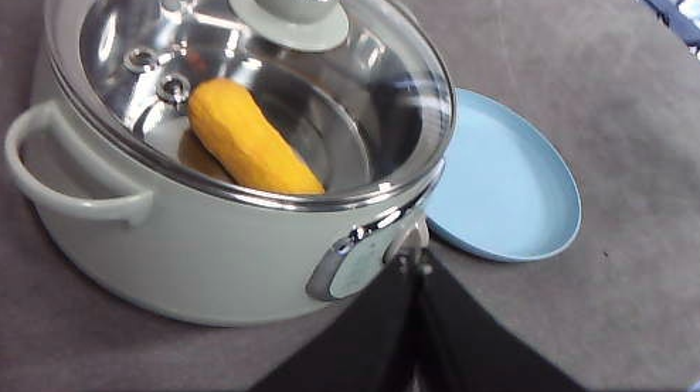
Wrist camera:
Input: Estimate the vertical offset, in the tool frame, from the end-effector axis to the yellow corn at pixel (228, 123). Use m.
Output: Down by 0.059m
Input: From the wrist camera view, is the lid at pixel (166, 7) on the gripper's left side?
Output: Yep
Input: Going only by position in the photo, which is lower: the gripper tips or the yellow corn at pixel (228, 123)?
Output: The gripper tips
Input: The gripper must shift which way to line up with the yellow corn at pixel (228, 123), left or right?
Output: Left
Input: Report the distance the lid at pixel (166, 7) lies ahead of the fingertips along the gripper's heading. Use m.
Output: 0.305m
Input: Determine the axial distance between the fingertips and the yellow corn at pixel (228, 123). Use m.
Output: 0.262m
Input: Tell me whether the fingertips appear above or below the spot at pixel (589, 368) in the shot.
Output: Above
